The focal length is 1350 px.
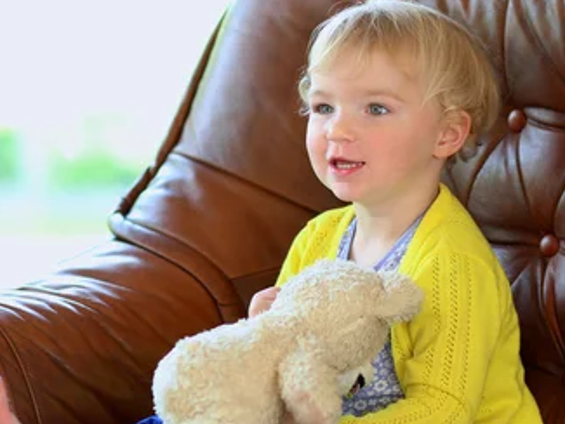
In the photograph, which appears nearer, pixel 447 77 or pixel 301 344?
pixel 301 344

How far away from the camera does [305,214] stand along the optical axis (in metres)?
1.96

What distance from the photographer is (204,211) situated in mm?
1951

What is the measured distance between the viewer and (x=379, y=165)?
5.37ft

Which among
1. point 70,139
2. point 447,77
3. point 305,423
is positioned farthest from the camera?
point 70,139

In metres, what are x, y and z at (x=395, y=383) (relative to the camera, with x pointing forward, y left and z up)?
(1.59, -0.13, -0.20)

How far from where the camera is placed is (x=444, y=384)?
1498 millimetres

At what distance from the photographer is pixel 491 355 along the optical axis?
1.55 m

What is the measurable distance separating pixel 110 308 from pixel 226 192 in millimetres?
268

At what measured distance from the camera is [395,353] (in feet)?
5.19

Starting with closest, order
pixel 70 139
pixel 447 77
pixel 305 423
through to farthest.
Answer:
pixel 305 423
pixel 447 77
pixel 70 139

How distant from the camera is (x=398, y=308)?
1442 mm

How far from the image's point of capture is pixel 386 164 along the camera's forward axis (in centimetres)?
164

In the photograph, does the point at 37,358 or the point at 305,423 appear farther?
the point at 37,358

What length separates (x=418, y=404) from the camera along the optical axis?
4.90 ft

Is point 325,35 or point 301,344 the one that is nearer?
point 301,344

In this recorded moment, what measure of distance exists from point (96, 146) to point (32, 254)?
0.24 meters

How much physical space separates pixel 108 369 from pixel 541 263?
583mm

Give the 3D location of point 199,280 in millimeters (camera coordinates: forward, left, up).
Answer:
(1898, 117, -96)

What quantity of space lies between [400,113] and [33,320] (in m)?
0.54

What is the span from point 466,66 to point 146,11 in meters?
1.04

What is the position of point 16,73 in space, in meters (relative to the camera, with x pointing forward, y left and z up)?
(2.39, 0.47, 0.25)

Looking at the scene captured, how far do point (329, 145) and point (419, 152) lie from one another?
0.11m
